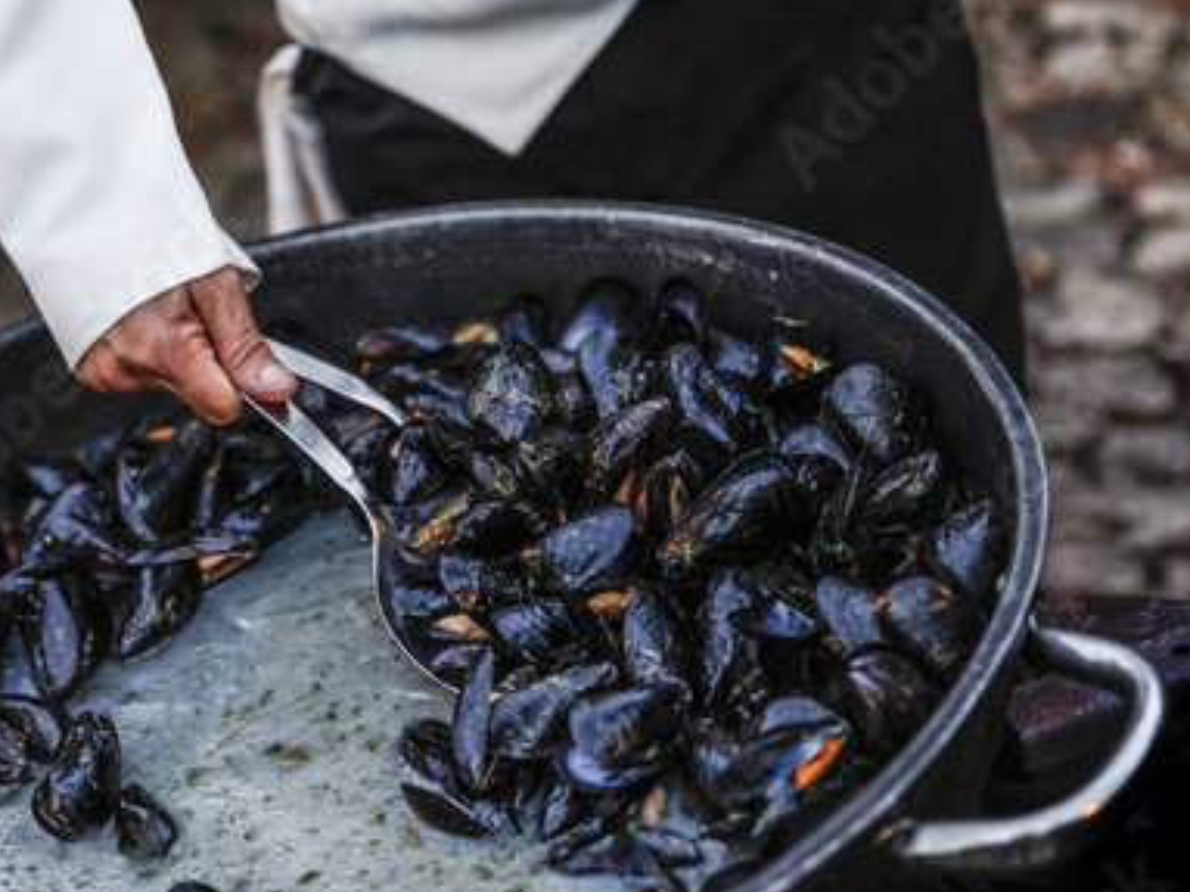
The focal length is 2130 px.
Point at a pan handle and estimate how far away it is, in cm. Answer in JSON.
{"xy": [1073, 809], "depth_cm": 73.8}
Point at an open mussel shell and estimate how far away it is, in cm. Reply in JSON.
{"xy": [737, 517], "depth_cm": 87.4}
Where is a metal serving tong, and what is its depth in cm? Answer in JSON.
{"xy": [352, 483], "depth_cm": 96.3}
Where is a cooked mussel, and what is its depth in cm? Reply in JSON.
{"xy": [82, 778], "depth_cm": 86.5}
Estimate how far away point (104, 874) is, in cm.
85.6
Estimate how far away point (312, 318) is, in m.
1.102
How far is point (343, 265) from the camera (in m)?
1.089
